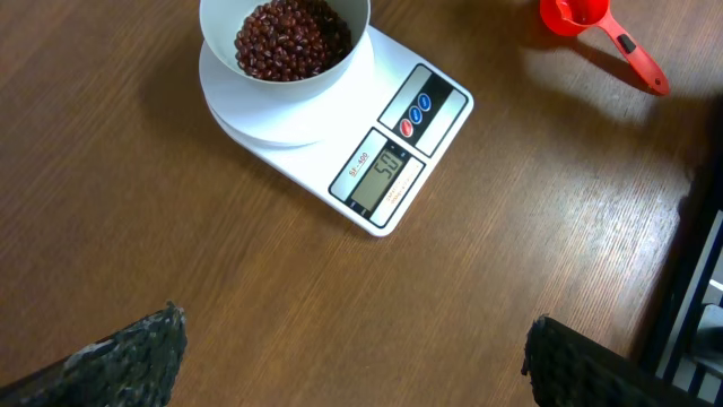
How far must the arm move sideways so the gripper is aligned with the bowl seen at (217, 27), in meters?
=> Left: 0.106 m.
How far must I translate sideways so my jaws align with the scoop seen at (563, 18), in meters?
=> Right: 0.184 m.
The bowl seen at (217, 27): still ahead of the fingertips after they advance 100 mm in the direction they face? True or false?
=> True.
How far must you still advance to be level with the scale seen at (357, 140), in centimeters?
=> 22.6 cm.
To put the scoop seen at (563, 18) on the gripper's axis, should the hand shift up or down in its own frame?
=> Up.
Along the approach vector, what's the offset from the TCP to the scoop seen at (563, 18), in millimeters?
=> 303 mm.
